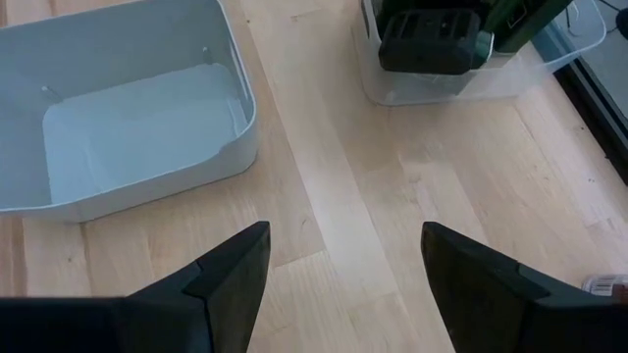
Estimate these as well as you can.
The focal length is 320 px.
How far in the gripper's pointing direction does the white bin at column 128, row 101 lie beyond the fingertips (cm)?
Still 21.2 centimeters.
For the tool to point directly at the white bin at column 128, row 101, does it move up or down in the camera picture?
Up.
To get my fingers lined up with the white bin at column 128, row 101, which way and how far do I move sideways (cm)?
19.2 centimeters to the left, more or less.
